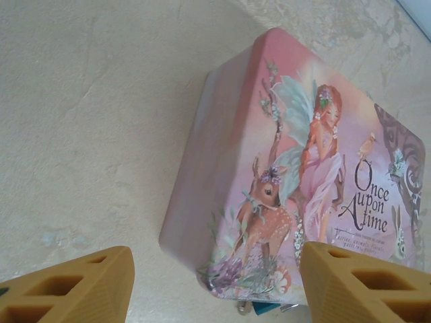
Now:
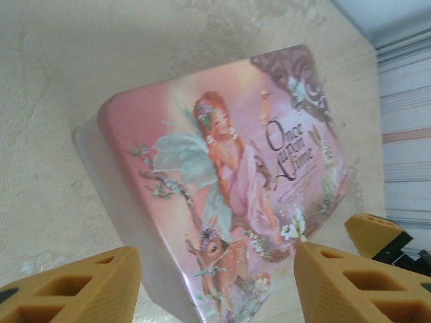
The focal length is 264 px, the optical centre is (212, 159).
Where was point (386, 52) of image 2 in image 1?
out of view
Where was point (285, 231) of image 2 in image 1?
hidden
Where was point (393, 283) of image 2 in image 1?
on the gripper
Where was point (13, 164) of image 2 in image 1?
[57, 136]
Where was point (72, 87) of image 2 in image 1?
[128, 73]
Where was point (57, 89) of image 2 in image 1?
[113, 73]
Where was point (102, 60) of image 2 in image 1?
[161, 53]
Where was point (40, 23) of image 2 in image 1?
[113, 10]
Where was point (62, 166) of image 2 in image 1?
[102, 148]
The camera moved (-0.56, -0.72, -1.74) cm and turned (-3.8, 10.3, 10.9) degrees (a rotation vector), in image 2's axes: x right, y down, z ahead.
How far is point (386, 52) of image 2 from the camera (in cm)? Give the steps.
Same point in image 1: out of view, so can't triangulate
Depth ≈ 73.2 cm
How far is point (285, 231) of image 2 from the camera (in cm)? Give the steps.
Same point in image 1: hidden, so can't triangulate
Depth ≈ 22.9 cm
